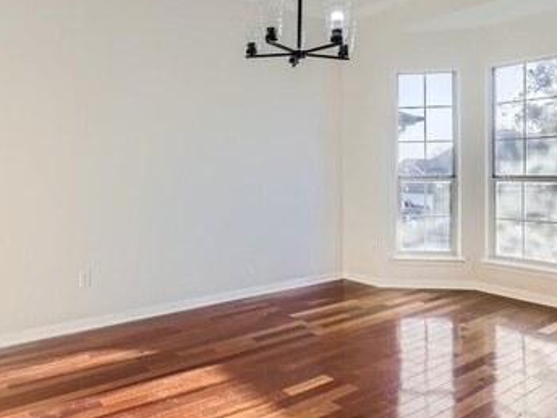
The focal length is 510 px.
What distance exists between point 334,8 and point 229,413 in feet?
7.24

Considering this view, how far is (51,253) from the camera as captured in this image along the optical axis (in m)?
3.68

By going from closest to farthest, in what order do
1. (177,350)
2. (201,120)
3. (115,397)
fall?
(115,397)
(177,350)
(201,120)

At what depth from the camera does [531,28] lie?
4716mm

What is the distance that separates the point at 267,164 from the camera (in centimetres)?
496

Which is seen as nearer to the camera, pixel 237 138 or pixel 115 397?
pixel 115 397

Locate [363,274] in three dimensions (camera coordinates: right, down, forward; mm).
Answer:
(889, 683, 5575)

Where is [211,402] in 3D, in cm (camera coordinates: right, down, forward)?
(-37, 103, 281)

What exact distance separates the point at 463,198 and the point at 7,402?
4364mm

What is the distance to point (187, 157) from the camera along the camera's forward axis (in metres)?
4.37

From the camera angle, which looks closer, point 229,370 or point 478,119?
point 229,370

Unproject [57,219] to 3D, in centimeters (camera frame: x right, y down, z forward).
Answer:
(-165, 7, 369)

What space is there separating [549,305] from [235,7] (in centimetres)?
391

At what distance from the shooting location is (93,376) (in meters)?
3.09

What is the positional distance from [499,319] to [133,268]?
300 centimetres

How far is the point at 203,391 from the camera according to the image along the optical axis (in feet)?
9.66

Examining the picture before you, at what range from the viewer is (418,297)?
5008mm

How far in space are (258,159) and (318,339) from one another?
184 centimetres

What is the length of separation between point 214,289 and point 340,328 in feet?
4.04

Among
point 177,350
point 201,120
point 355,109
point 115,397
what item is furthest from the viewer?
point 355,109

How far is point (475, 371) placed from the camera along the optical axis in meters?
3.29

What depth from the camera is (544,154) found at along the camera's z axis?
190 inches

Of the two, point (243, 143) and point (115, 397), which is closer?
point (115, 397)
